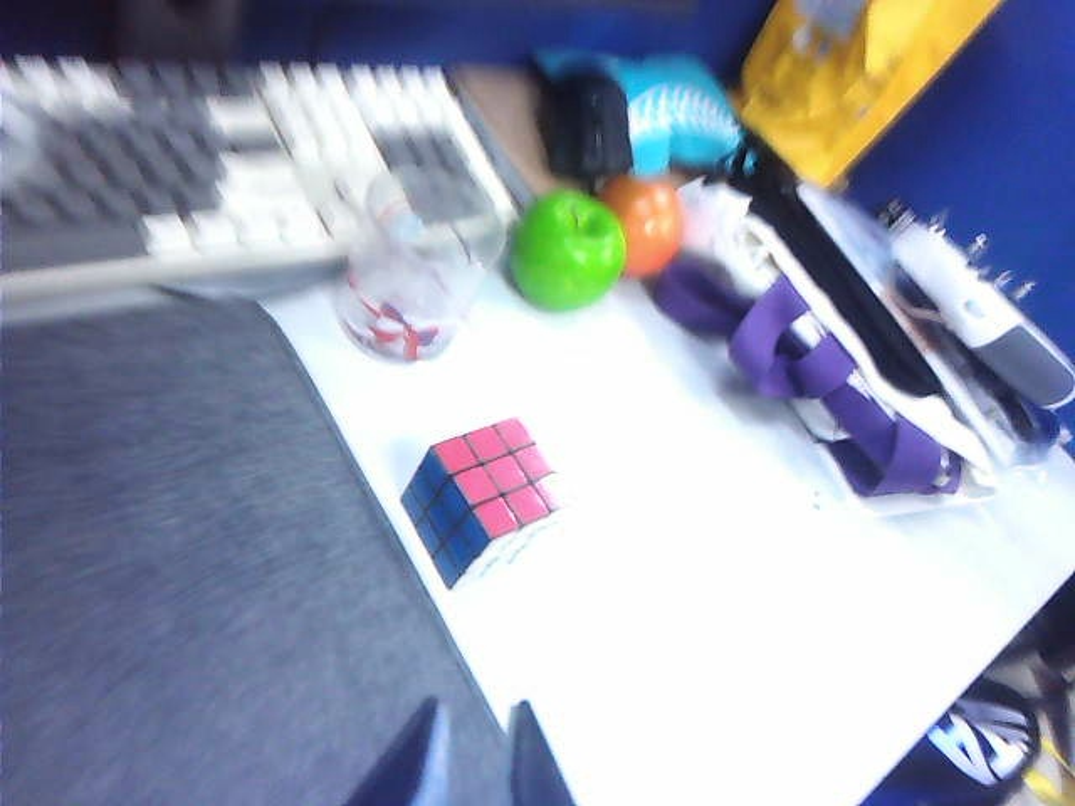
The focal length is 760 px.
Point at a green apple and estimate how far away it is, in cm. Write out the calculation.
Position in the image: (568, 251)
Edge pixels: (568, 190), (568, 308)
Apparent size = 308 − 190 = 118 px
Actual size ≈ 7.9 cm
Depth = focal length × actual size ÷ apparent size = 760 × 7.9 ÷ 118 = 50.9 cm
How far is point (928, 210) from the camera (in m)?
0.776
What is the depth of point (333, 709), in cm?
31.0
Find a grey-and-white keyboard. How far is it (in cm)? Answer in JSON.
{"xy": [152, 175], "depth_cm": 40.6}
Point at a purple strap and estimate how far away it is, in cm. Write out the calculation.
Position in the image: (886, 454)
Edge pixels: (690, 262), (936, 493)
Apparent size = √((936 − 690)² + (493 − 262)²) = 337 px
Actual size ≈ 24.5 cm
Depth = focal length × actual size ÷ apparent size = 760 × 24.5 ÷ 337 = 55.3 cm
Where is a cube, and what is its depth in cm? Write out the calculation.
Position in the image: (479, 487)
Edge pixels: (416, 531), (546, 464)
Apparent size = √((546 − 416)² + (531 − 464)²) = 146 px
Actual size ≈ 7.5 cm
Depth = focal length × actual size ÷ apparent size = 760 × 7.5 ÷ 146 = 39.0 cm
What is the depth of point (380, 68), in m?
0.584
